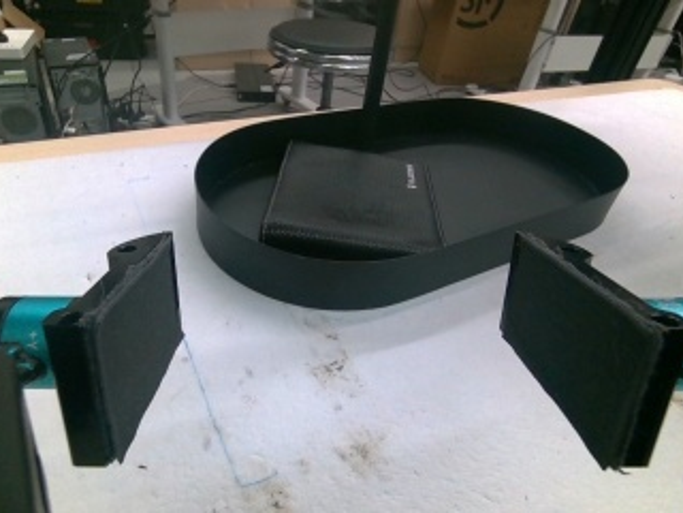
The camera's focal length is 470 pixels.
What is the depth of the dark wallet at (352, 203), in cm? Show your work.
Real size ≈ 9.4 cm
Edge pixels: (275, 192), (437, 217)
Size in the image = sqrt((437 - 275)^2 + (217 - 192)^2) = 164 px
Distance from the camera = focal length * real size / size in the image = 470 * 9.4 / 164 = 26.9 cm
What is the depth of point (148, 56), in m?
2.338
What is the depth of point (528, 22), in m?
2.270
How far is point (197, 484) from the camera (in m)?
0.154
